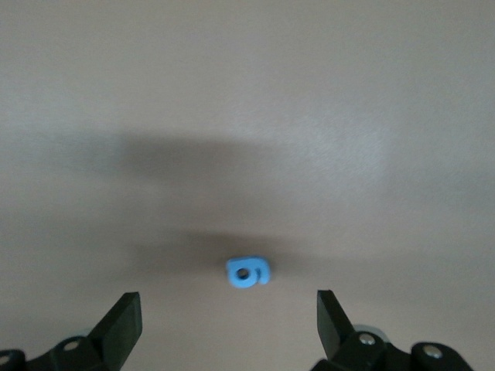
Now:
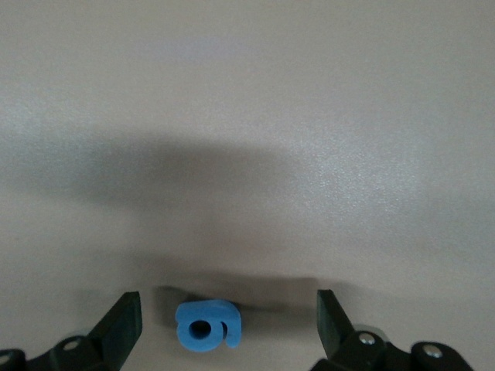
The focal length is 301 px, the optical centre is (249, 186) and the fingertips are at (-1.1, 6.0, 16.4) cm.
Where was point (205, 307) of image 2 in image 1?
[245, 260]
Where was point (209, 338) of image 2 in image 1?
[249, 279]
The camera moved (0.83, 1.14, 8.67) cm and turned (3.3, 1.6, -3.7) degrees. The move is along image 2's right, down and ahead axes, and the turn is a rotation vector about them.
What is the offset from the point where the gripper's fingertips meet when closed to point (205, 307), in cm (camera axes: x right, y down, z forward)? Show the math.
Same point in image 1: (245, 260)
Lens distortion: small
With the camera's turn undone = (245, 260) rotated by (-3.3, -1.6, 3.7) degrees = (231, 278)
Shift in y = 278 - 307 = -29 px
Pixels from centre = 278 - 186 = 92 px
Depth = (focal length × move down - pixels from centre × move ahead) / shift = (301 × 1.14 - 92 × 8.67) / (-29) = (343.14 - 797.64) / (-29) = -454.5 / (-29) = 15.7 cm
Right of the camera = (x - centre x) × depth / focal length = (205 - 249) × 15.7 / 301 = -2.3 cm
Down from the camera = (y - centre y) × depth / focal length = (307 - 186) × 15.7 / 301 = 6.3 cm
From the fingertips = (right, down, depth) - fingertips = (-2.3, 6.3, 15.7) - (-1.1, 6.0, 16.4) = (-1.2, 0.3, -0.7) cm
Between the fingers? yes
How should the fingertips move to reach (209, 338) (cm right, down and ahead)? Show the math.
Same point in image 1: (249, 279)
Lens distortion: small
With the camera's turn undone = (249, 279) rotated by (-3.3, -1.6, 3.7) degrees = (234, 298)
Shift in y = 298 - 338 = -40 px
Pixels from centre = 298 - 186 = 112 px
Depth = (focal length × move down - pixels from centre × move ahead) / shift = (301 × 1.14 - 112 × 8.67) / (-40) = (343.14 - 971.04) / (-40) = -627.9 / (-40) = 15.7 cm
Right of the camera = (x - centre x) × depth / focal length = (209 - 249) × 15.7 / 301 = -2.1 cm
Down from the camera = (y - centre y) × depth / focal length = (338 - 186) × 15.7 / 301 = 7.9 cm
From the fingertips = (right, down, depth) - fingertips = (-2.1, 7.9, 15.7) - (-1.1, 6.0, 16.4) = (-1.0, 1.9, -0.7) cm
Between the fingers? no
